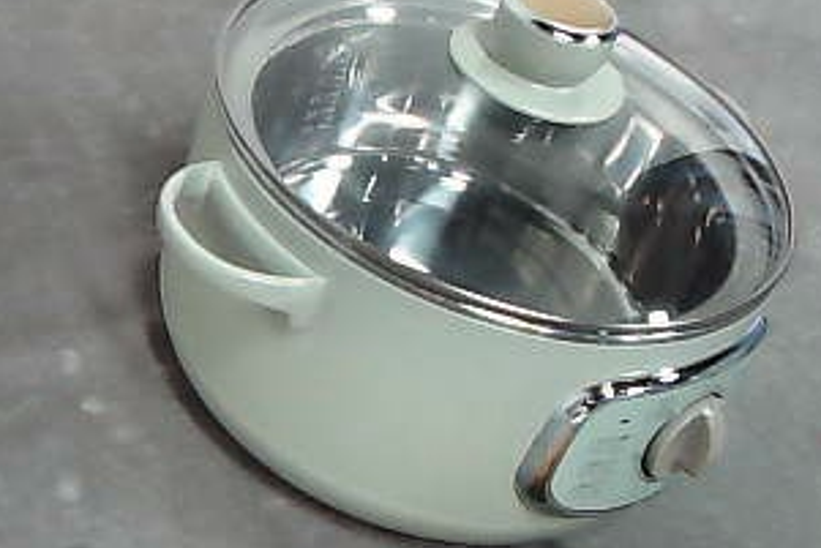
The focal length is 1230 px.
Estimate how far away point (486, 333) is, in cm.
40.7
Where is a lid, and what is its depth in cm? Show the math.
Location: (489, 143)
Edge pixels: (219, 73), (788, 215)
Span in the image = √((788 - 219)² + (215 - 73)²) = 586 px
Physical span ≈ 23.7 cm
Distance = focal length × physical span / span in the image = 1230 × 23.7 / 586 = 49.7 cm
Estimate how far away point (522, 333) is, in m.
0.41
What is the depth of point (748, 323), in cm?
45.5
